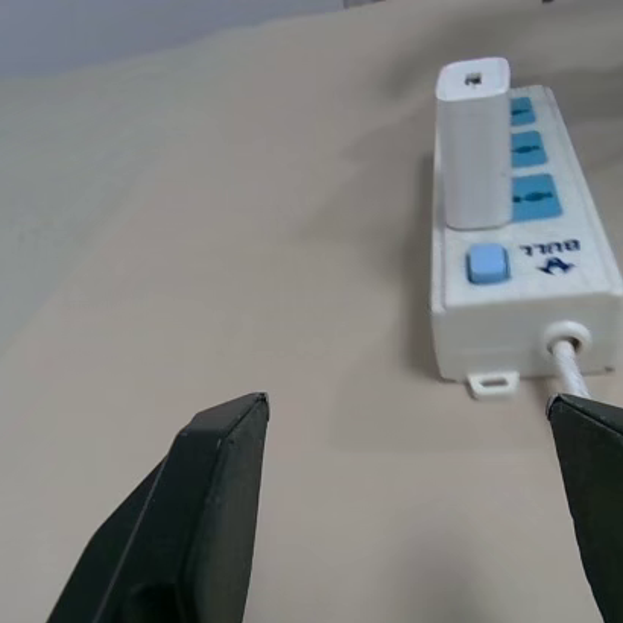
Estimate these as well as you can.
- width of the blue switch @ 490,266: 13mm
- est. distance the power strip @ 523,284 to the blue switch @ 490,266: 12mm
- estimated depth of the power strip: 185mm
